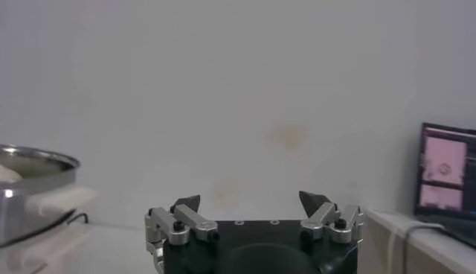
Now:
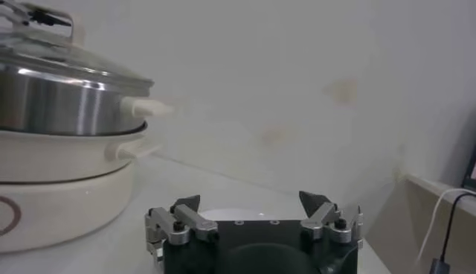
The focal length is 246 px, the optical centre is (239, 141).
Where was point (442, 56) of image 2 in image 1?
[371, 95]
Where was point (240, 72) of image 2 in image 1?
[187, 131]
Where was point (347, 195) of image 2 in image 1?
hidden
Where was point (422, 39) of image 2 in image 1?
[351, 82]
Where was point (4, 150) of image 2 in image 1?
out of view
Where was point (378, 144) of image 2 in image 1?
[331, 183]
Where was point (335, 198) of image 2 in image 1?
hidden
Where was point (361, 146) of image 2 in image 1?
[315, 187]
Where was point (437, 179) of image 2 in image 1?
[393, 209]
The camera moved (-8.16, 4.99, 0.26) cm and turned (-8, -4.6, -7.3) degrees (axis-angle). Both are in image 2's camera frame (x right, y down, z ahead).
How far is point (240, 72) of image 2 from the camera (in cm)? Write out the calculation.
In image 1: (187, 131)
Lens distortion: small
Corrected for the turn = (187, 131) rotated by (8, 4.6, 7.3) degrees = (210, 91)
Shift in x = 210 − 240 = -30 px
Pixels from centre = 210 − 239 = -29 px
Depth = (focal length × move right − pixels from centre × move ahead) / shift = (246 × (-8.16) − (-29) × 0.26) / (-30) = (-2007.36 − (-7.54)) / (-30) = -1999.82 / (-30) = 66.7 cm
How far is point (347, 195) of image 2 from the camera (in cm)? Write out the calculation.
In image 1: hidden, so can't triangulate
Depth by eye ≈ 70.4 cm
